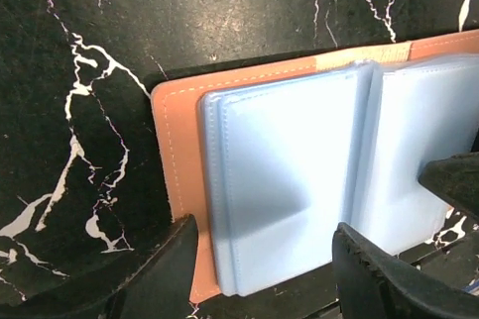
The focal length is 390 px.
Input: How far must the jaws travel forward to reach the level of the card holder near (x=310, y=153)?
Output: 0.020m
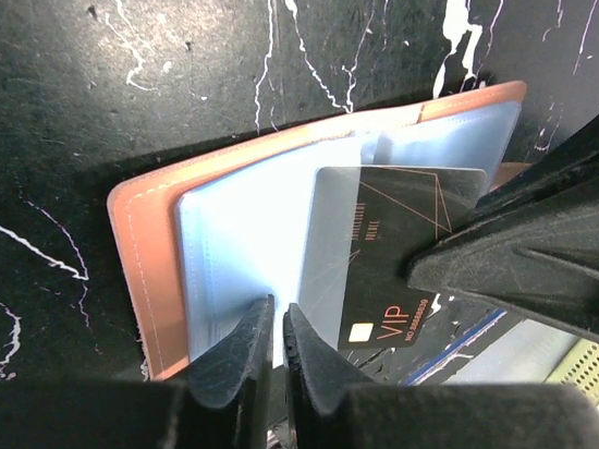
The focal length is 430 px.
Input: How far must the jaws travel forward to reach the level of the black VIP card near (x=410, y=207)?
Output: 0.020m
